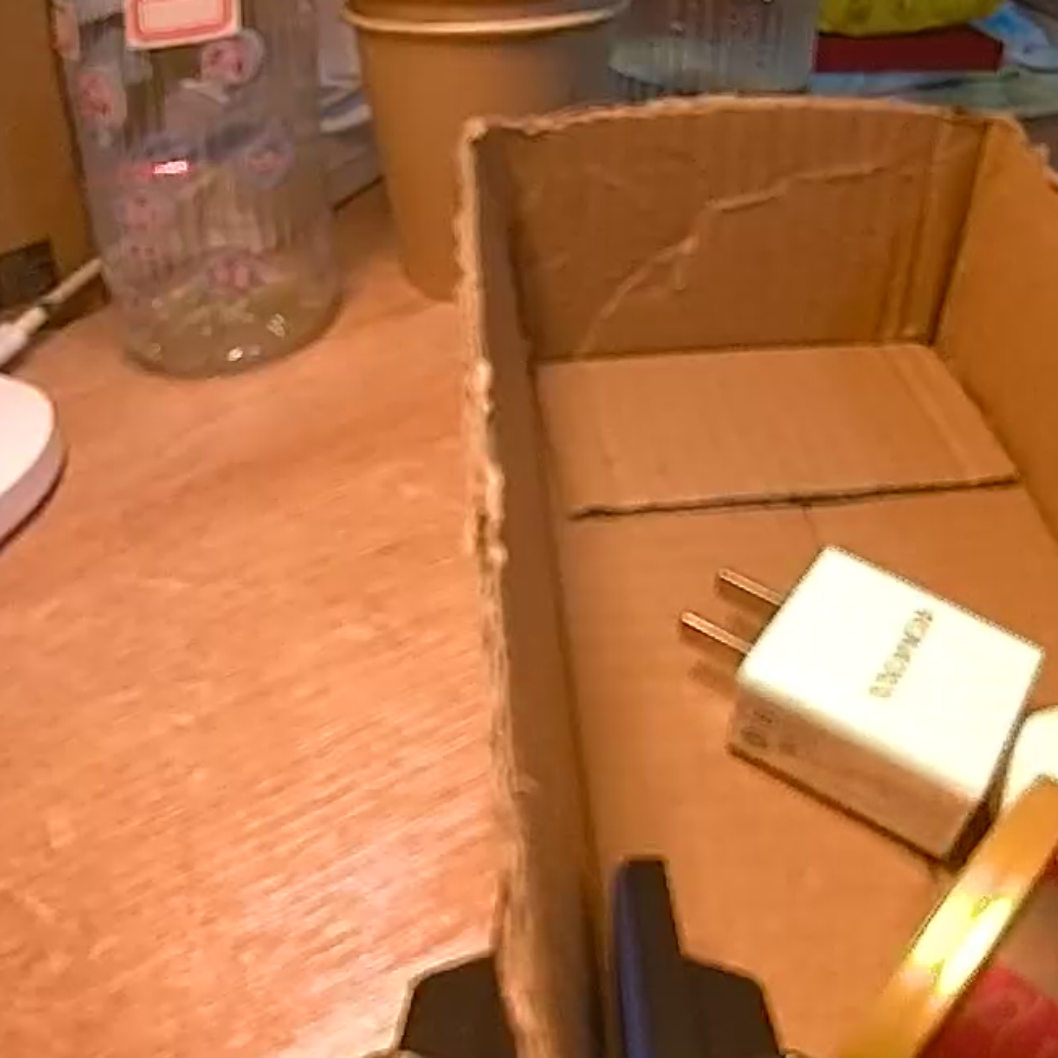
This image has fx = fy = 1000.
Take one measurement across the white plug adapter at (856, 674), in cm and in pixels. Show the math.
Physical span ≈ 3.8 cm
Edges: (802, 785), (904, 579)
Span in pixels = √((904 - 802)² + (785 - 579)²) = 230 px
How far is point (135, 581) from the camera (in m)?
0.190
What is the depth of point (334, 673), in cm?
17.6
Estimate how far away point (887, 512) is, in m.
0.202
